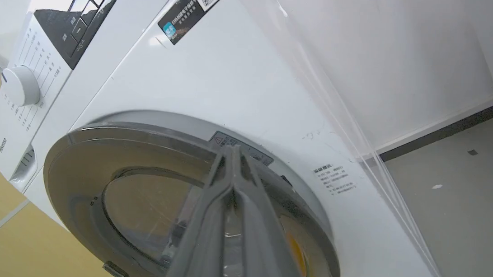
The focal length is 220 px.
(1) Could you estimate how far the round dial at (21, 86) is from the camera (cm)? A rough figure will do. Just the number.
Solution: 30
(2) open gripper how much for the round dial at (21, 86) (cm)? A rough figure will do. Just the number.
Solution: 5
